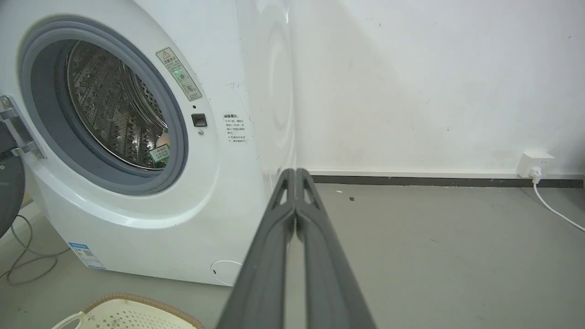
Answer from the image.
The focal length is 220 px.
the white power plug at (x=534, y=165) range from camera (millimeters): 793
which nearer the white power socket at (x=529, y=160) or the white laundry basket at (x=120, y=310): white laundry basket
